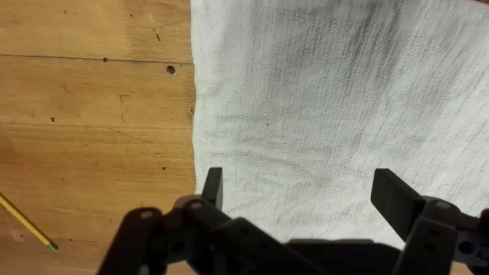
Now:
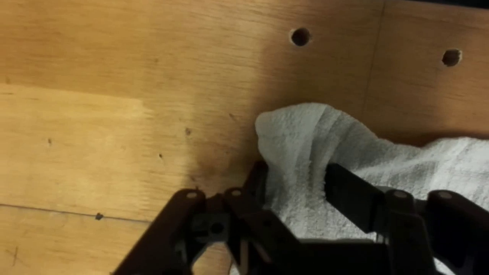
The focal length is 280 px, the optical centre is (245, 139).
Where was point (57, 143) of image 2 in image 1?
[70, 12]
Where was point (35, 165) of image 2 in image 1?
[61, 29]
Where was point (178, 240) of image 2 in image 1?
on the gripper
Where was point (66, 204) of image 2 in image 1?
[85, 53]
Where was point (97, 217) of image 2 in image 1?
[104, 60]
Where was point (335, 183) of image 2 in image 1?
moved
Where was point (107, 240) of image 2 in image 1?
[113, 75]
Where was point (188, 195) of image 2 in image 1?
on the gripper
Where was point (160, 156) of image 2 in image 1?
[131, 15]
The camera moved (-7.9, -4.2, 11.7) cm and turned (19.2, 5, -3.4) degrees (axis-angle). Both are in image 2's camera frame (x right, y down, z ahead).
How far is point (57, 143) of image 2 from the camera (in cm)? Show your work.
Match in image 1: (70, 12)
Lens distortion: small
Corrected for the turn = (70, 12) rotated by (-19.2, -5, 3.4) degrees = (58, 99)
Disparity in y = 99 - 143 = -44 px
Pixels from centre = 99 - 139 = -40 px
Depth = (focal length · move down - pixels from centre · move ahead) / disparity = (280 · (-4.2) - (-40) · 11.7) / (-44) = (-1176 - (-468)) / (-44) = -708 / (-44) = 16.1 cm
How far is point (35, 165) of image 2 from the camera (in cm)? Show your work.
Match in image 1: (61, 29)
Lens distortion: small
Corrected for the turn = (61, 29) rotated by (-19.2, -5, 3.4) degrees = (44, 114)
Disparity in y = 114 - 165 = -51 px
Pixels from centre = 114 - 139 = -25 px
Depth = (focal length · move down - pixels from centre · move ahead) / disparity = (280 · (-4.2) - (-25) · 11.7) / (-51) = (-1176 - (-292.5)) / (-51) = -883.5 / (-51) = 17.3 cm
